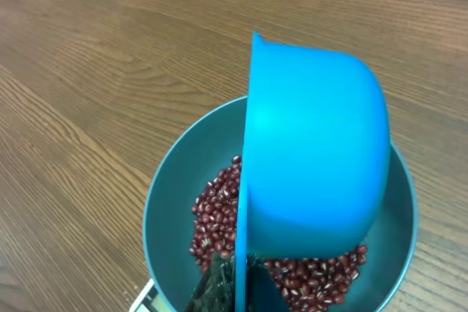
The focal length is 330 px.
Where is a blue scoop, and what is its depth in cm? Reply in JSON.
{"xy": [318, 135], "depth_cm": 9.5}
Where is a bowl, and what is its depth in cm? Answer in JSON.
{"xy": [201, 152], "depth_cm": 25.8}
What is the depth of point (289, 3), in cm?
43.9
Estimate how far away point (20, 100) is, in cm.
48.3
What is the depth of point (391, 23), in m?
0.379
